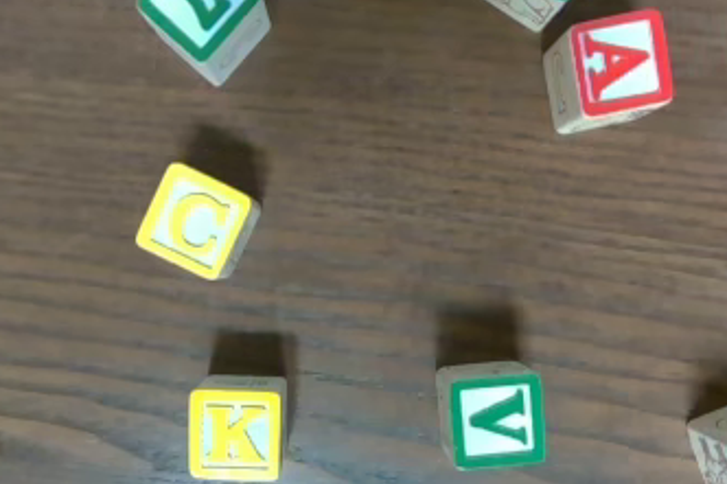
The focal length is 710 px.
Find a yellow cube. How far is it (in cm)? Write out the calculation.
Pixel: (198, 222)
Edge pixels: (152, 201), (245, 245)
Span in pixels = √((245 − 152)² + (245 − 201)²) = 103 px
Actual span ≈ 3.3 cm
Depth = focal length × actual span / span in pixels = 710 × 3.3 / 103 = 22.7 cm
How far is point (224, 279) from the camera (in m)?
0.261
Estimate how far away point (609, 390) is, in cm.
26.1
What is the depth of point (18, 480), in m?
0.271
